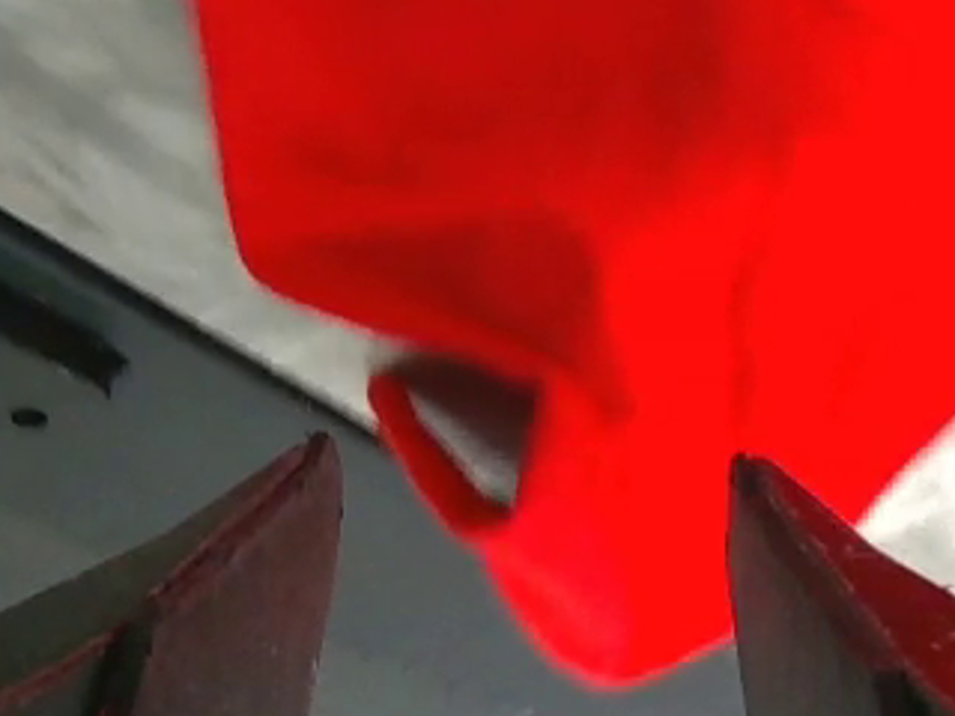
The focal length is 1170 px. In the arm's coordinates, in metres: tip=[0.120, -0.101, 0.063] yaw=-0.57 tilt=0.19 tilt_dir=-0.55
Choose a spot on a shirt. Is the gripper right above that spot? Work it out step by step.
Shirt: pixel (822, 1)
Spot straight below the gripper: (477, 176)
Gap right in the picture ≈ 0.050 m
Gap up in the picture ≈ 0.029 m
Picture right, in the arm's axes = (cos(yaw), sin(yaw)) = (cos(-0.57), sin(-0.57)) = (0.842, -0.540)
Picture up, in the arm's axes = (-sin(yaw), cos(yaw)) = (0.540, 0.842)
Move = gap right × picture right + gap up × picture up = 0.050 × (0.842, -0.540) + 0.029 × (0.540, 0.842) = (0.058, -0.003) m
Target = tip + move = (0.120, -0.101) + (0.058, -0.003) = (0.178, -0.104) m
Length of the move = √(0.058² + (-0.003)²) = 0.058 m
Lined up (within 0.02 m)? 0.058 ≥ 0.02, so no
